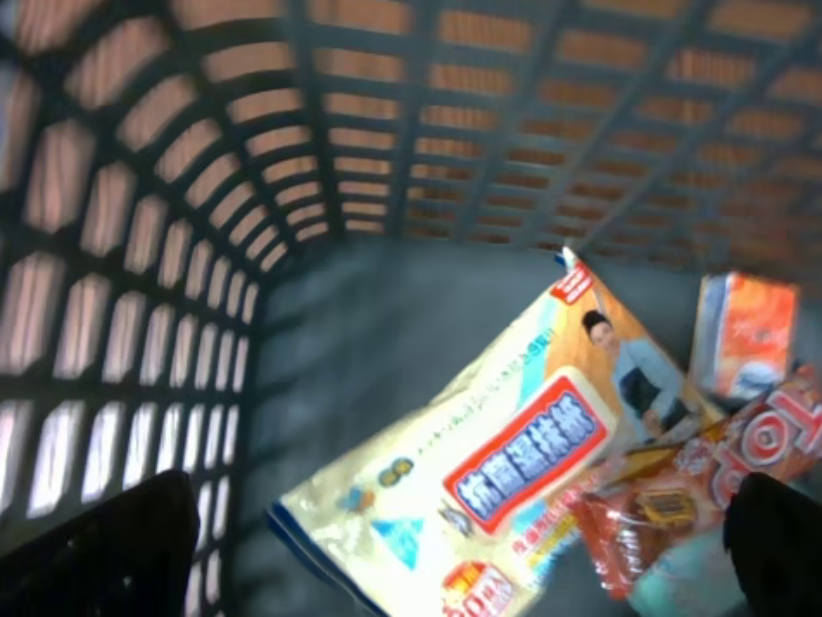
With a horizontal ruler's zero at the left edge of the photo, which has the smaller reading, the white-and-yellow packet at (489,462) or the red packet at (714,488)?
the white-and-yellow packet
From the camera's view, the space between the red packet at (714,488) and the white-and-yellow packet at (489,462) lies on which side of the white-and-yellow packet at (489,462), left or right?
right
